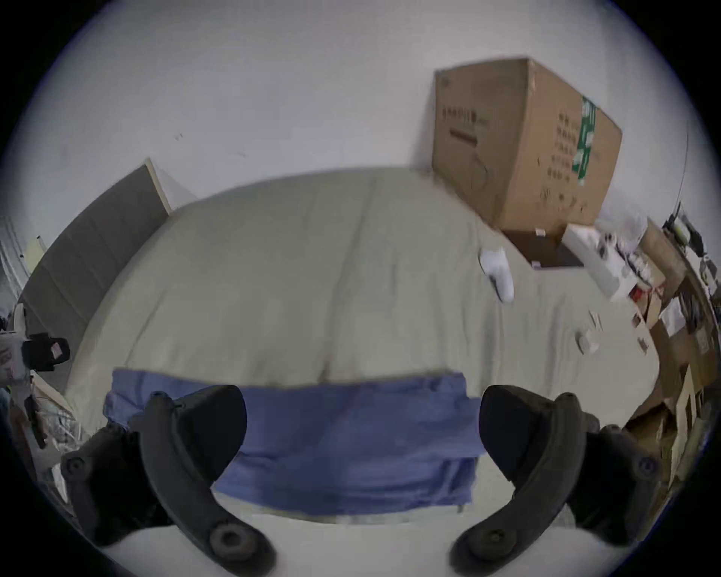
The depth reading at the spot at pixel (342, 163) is 36 inches.
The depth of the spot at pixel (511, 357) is 11 inches.
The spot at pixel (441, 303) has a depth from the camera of 14 inches.
